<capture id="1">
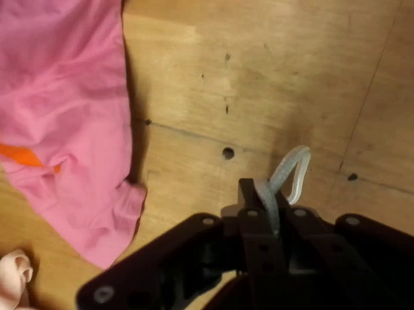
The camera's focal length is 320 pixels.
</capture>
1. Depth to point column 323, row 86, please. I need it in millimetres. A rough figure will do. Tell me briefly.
Around 219mm.
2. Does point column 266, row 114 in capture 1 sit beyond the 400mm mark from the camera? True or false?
false
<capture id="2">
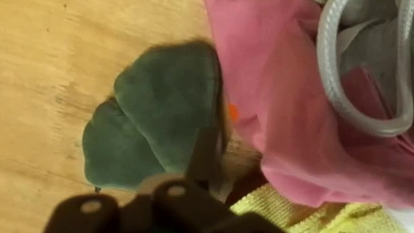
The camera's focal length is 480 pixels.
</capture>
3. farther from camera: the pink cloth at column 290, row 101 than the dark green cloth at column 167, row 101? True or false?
false
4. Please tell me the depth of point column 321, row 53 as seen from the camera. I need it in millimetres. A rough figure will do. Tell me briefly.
Around 181mm.
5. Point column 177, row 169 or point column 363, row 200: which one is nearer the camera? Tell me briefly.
It's point column 363, row 200.
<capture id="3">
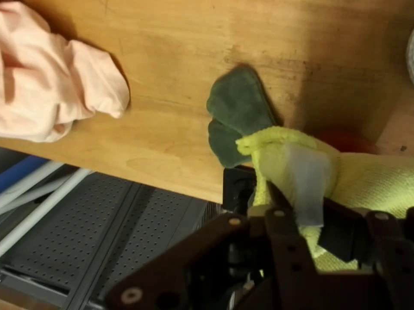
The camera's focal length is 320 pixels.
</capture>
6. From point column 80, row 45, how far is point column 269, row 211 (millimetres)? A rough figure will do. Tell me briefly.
It comes to 290mm.
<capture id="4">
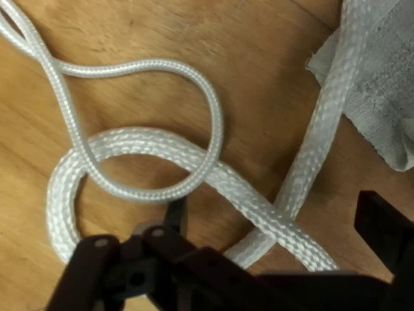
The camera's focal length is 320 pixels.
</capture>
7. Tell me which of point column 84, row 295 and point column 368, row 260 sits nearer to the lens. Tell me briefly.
Should be point column 84, row 295.
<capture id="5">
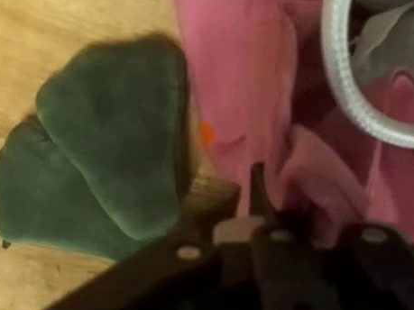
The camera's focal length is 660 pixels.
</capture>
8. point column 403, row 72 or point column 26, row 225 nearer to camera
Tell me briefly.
Pretty sure it's point column 403, row 72.
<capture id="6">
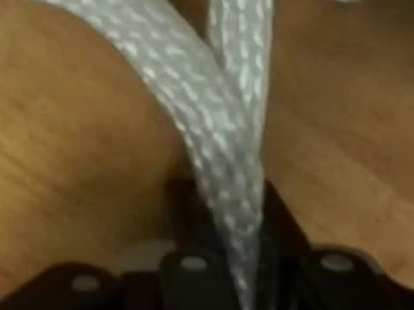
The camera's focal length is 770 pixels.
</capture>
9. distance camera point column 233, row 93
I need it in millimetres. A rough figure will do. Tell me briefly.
Looks like 155mm.
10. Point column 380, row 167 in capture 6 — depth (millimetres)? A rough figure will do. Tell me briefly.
About 190mm.
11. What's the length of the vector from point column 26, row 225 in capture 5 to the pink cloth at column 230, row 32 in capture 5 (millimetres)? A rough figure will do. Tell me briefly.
That's roughly 123mm.
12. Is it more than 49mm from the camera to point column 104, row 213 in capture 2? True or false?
true
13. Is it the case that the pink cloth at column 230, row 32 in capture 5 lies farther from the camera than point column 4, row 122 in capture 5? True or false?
false
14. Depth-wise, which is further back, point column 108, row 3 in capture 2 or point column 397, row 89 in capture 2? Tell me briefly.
Point column 108, row 3 in capture 2, by depth.
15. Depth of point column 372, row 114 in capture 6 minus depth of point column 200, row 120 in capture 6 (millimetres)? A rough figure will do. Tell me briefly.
About 32mm further away.
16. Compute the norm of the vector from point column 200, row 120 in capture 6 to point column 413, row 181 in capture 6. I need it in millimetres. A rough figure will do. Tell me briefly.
They're about 64mm apart.
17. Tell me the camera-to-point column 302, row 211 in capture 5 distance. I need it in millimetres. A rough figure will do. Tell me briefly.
Roughly 146mm.
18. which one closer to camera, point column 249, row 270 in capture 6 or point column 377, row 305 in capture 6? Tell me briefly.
The nearer one is point column 377, row 305 in capture 6.
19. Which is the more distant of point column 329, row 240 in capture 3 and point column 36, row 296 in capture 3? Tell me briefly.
Point column 36, row 296 in capture 3, I'd say.
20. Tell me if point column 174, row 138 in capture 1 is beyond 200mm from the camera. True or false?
true
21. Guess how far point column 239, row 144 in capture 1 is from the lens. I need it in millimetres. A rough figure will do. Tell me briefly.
It's about 244mm away.
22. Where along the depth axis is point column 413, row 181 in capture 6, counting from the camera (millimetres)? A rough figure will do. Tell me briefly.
Around 193mm.
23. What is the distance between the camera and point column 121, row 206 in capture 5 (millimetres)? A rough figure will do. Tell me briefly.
Depth: 278mm.
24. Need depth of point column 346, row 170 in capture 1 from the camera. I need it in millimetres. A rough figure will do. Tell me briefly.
229mm or so.
